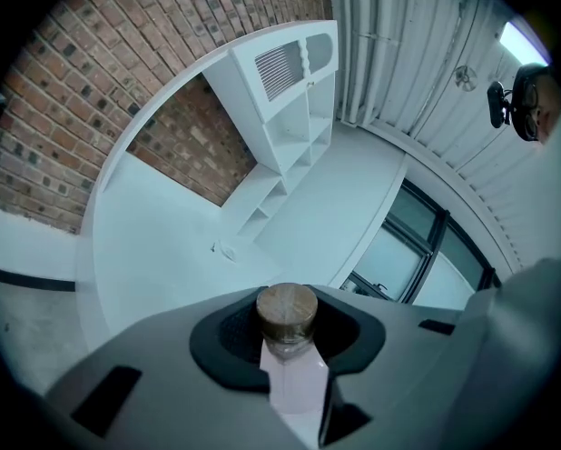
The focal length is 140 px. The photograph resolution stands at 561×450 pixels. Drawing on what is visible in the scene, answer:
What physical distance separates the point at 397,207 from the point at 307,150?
1500mm

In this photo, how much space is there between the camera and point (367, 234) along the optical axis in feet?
3.91

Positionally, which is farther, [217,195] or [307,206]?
[307,206]

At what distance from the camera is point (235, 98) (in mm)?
407

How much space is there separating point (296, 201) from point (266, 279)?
0.92 meters

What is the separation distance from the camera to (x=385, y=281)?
1.31 meters

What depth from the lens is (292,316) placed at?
75mm

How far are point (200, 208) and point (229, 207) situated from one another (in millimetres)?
193

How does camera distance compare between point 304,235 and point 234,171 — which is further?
point 304,235

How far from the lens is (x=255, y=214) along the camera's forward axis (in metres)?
1.12

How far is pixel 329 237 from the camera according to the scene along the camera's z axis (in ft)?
4.06

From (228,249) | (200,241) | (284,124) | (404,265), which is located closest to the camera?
(200,241)

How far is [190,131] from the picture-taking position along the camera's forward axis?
1.683ft

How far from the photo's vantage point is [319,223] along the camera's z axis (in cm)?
127.8

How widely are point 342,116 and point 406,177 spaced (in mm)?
1205

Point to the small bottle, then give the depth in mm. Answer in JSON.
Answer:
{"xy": [287, 315], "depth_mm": 76}

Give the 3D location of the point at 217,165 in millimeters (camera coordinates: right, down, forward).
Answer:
(-395, -368, 771)

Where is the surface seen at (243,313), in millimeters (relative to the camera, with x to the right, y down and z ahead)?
(-22, 53, 73)
